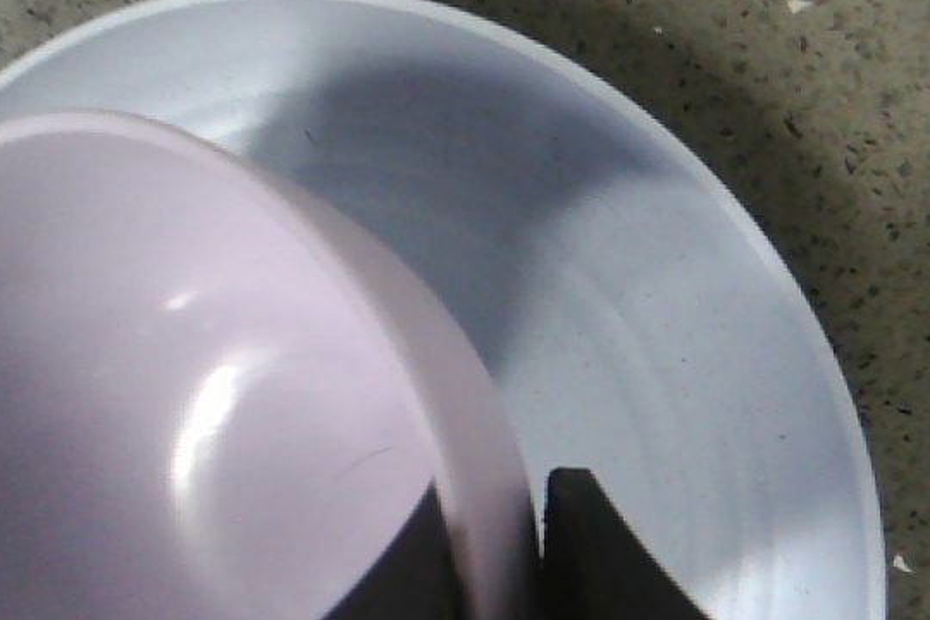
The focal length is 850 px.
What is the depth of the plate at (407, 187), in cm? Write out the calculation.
True size ≈ 14.9 cm
Opposite edges: (135, 5), (876, 501)
Size in pixels = √((876 − 135)² + (501 − 5)²) = 892 px
Depth = focal length × true size ÷ size in pixels = 850 × 14.9 ÷ 892 = 14.2 cm
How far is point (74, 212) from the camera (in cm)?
13.2
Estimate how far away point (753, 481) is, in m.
0.151
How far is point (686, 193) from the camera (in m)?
0.139
